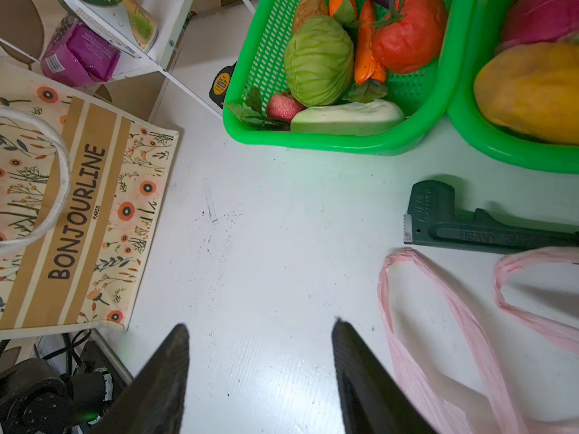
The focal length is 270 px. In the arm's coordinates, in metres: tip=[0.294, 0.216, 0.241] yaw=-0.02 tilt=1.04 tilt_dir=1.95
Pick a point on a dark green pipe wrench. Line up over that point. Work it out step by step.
Dark green pipe wrench: at (475, 234)
Going straight down, the gripper lands at: (383, 329)
Error right in the picture ≈ 0.091 m
Error up in the picture ≈ 0.071 m
Picture right, in the arm's axes = (cos(yaw), sin(yaw)) = (cos(-0.02), sin(-0.02)) = (1.000, -0.020)
Picture up, in the arm's axes = (-sin(yaw), cos(yaw)) = (0.020, 1.000)
Move = error right · picture right + error up · picture up = 0.091 · (1.000, -0.020) + 0.071 · (0.020, 1.000) = (0.092, 0.069) m
Target = tip + move = (0.294, 0.216) + (0.092, 0.069) = (0.386, 0.285) m
Length of the move = √(0.092² + 0.069²) = 0.115 m
Lined up to begin with (within 0.02 m)? 0.115 ≥ 0.02, so no
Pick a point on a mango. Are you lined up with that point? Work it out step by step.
Mango: at (555, 92)
Going straight down, the gripper lands at: (383, 329)
Error right in the picture ≈ 0.140 m
Error up in the picture ≈ 0.121 m
Picture right, in the arm's axes = (cos(yaw), sin(yaw)) = (cos(-0.02), sin(-0.02)) = (1.000, -0.020)
Picture up, in the arm's axes = (-sin(yaw), cos(yaw)) = (0.020, 1.000)
Move = error right · picture right + error up · picture up = 0.140 · (1.000, -0.020) + 0.121 · (0.020, 1.000) = (0.142, 0.118) m
Target = tip + move = (0.294, 0.216) + (0.142, 0.118) = (0.436, 0.334) m
Length of the move = √(0.142² + 0.118²) = 0.185 m
Lined up (within 0.02 m)? 0.185 ≥ 0.02, so no
